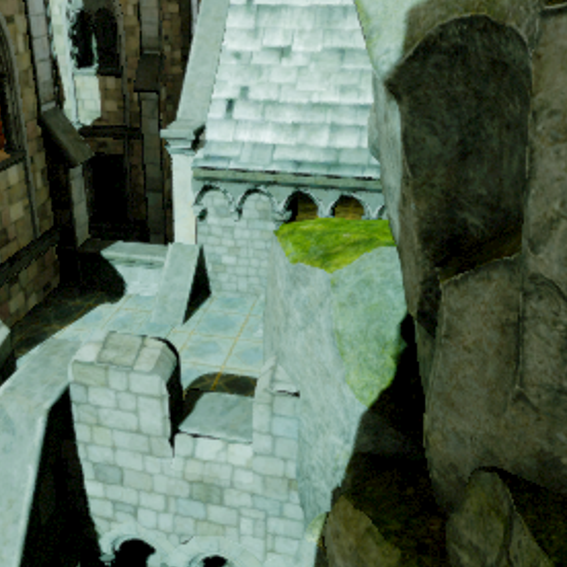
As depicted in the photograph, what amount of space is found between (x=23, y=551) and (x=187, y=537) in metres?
2.21

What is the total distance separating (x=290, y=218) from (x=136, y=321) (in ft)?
13.3

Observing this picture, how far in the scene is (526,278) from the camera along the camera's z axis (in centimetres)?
424

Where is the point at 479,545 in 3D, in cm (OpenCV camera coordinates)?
(143, 193, 507)

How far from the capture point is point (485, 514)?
5059mm

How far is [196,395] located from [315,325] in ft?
9.08

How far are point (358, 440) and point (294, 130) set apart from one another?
808 cm

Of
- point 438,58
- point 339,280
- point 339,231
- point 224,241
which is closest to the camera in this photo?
point 438,58

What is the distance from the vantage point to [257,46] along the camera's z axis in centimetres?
1420

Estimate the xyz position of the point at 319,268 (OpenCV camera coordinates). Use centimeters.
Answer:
(35, -17, 697)

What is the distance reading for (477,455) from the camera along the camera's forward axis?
17.2ft

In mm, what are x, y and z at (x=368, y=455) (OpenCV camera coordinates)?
(849, 1764, 6960)

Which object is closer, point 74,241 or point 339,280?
point 339,280

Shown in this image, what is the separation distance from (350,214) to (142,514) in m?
14.3

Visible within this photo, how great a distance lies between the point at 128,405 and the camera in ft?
27.3

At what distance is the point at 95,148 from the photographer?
79.4 ft

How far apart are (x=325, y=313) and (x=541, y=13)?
3859 millimetres

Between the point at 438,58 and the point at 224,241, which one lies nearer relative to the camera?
the point at 438,58

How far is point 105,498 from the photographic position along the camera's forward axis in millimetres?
9161

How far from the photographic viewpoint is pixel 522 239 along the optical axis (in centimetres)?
423

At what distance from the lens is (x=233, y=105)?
13859 mm

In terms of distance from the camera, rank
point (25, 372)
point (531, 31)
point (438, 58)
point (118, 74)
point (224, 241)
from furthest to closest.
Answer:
point (118, 74) > point (224, 241) > point (25, 372) > point (438, 58) > point (531, 31)

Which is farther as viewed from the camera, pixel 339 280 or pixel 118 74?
pixel 118 74
